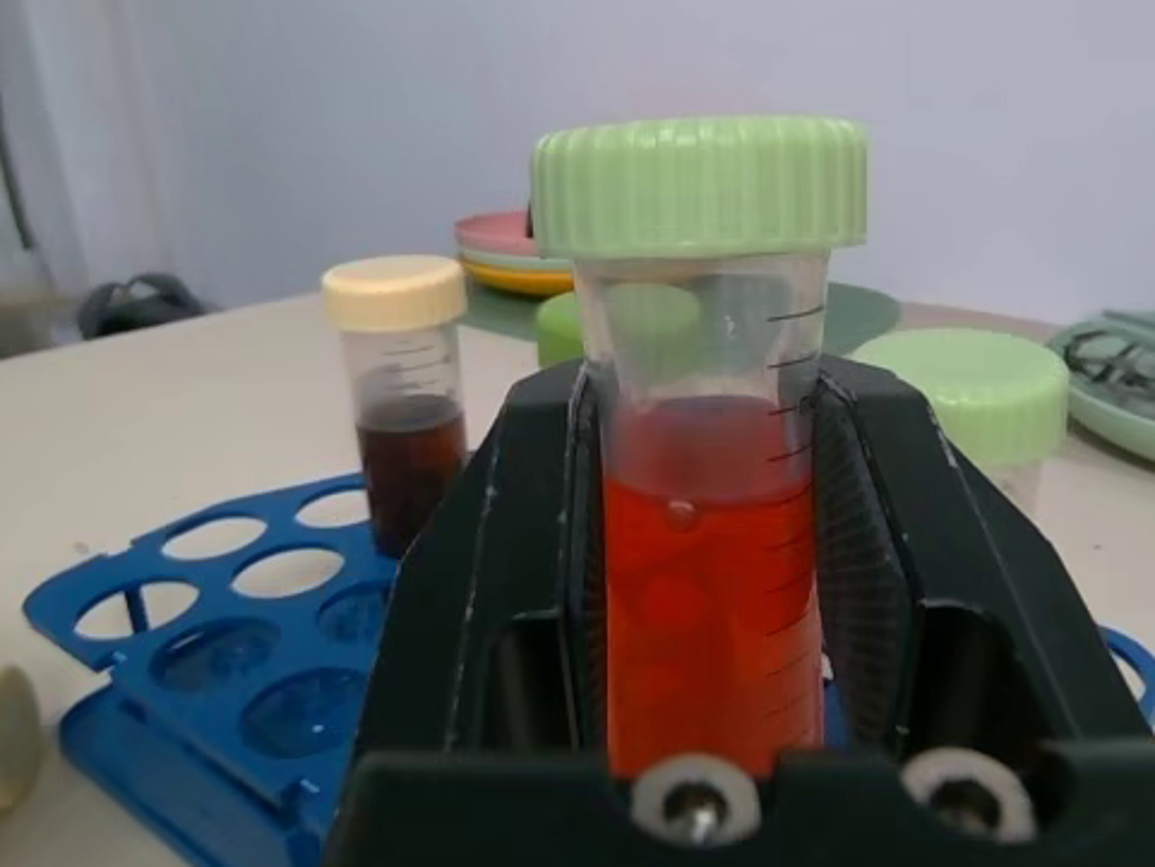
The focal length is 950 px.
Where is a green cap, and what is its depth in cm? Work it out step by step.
Location: (740, 186)
Opposite edges: (531, 193), (864, 181)
Apparent span = √((864 − 531)² + (193 − 181)²) = 333 px
Actual span ≈ 3.0 cm
Depth = focal length × actual span / apparent span = 950 × 3.0 / 333 = 8.6 cm
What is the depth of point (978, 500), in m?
0.073
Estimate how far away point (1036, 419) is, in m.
0.126
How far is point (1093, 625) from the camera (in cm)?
6.6
